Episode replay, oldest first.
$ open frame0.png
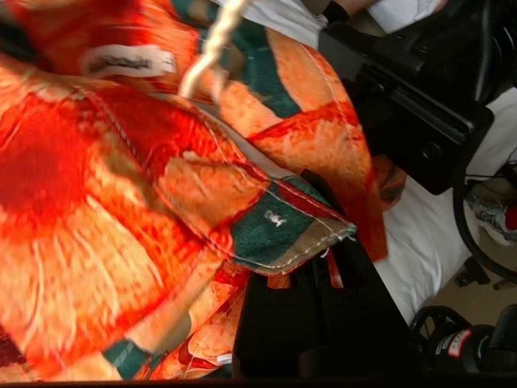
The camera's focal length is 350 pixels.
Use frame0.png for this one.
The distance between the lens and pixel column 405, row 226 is 573mm.
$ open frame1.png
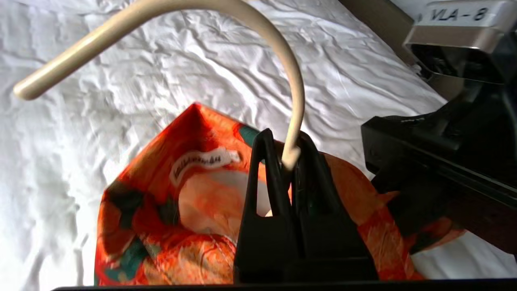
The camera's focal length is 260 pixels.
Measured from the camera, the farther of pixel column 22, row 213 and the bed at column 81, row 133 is the bed at column 81, row 133.
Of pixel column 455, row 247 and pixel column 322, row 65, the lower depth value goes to pixel column 455, row 247.
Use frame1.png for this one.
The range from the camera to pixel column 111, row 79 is 613mm.
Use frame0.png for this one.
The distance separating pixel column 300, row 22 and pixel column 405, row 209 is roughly 392mm.
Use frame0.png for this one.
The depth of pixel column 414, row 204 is 593mm.
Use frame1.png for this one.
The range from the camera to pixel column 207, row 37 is 694mm.
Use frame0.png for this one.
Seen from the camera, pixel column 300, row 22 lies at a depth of 654mm.
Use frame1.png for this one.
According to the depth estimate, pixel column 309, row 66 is 648mm from the camera.
